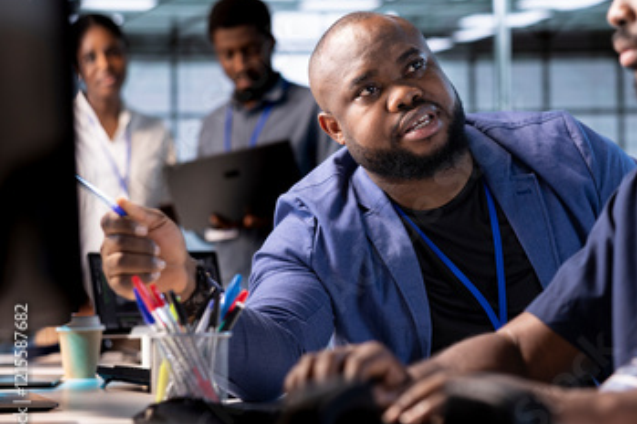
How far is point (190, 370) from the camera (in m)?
1.254
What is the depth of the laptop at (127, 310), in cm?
253.1
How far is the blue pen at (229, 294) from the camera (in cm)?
137.3
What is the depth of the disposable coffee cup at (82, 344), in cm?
205.1
